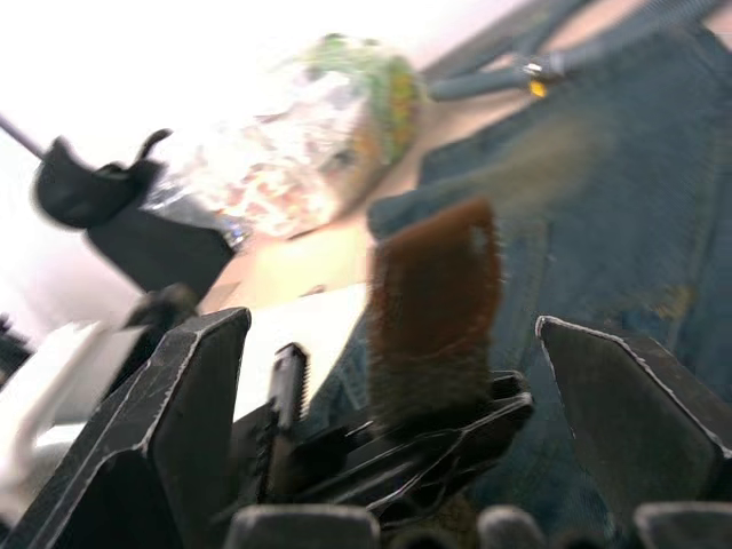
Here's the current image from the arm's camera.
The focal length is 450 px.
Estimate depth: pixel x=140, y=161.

Maybe 31.7 in.

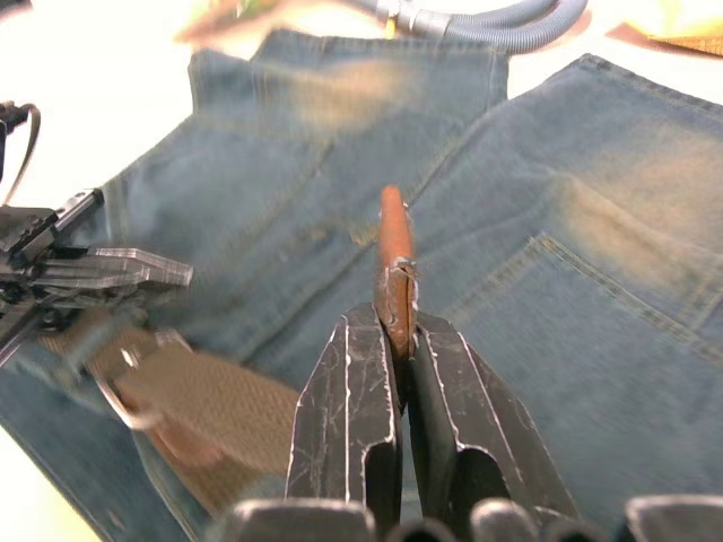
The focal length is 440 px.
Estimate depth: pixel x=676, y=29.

Maybe 14.8 in.

